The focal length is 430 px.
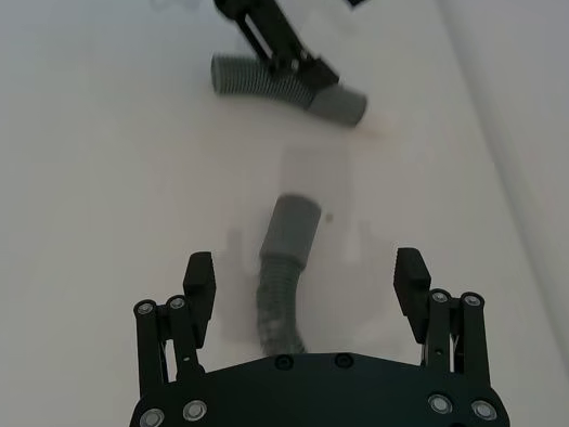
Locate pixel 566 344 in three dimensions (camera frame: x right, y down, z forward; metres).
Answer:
(0.212, 0.099, 0.319)

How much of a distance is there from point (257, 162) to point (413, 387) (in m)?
0.213

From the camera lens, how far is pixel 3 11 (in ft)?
0.930

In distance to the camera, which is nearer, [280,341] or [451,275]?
[280,341]

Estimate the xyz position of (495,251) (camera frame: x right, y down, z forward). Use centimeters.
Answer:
(16.4, 3.0, 33.0)

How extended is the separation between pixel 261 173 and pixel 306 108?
0.069 metres

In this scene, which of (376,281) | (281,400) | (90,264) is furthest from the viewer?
(376,281)

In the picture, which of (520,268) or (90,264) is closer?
(90,264)

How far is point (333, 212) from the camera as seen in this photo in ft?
0.988

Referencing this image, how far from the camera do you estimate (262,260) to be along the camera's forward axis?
26.3cm

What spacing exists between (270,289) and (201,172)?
0.299 ft

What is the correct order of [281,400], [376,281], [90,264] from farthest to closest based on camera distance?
[376,281] → [90,264] → [281,400]

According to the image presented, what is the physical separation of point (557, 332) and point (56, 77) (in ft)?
1.315

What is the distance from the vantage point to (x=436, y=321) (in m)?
0.146

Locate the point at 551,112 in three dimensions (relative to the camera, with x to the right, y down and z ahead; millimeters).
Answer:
(220, -84, 351)

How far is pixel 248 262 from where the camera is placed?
0.267 meters

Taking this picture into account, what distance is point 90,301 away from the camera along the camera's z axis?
0.230 metres

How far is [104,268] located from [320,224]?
0.139 m

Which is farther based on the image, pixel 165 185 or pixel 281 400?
pixel 165 185

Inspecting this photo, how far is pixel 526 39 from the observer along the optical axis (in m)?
0.372

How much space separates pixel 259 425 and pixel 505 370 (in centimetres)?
25.8

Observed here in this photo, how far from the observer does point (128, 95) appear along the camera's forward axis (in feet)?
0.944

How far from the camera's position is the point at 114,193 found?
0.847 feet
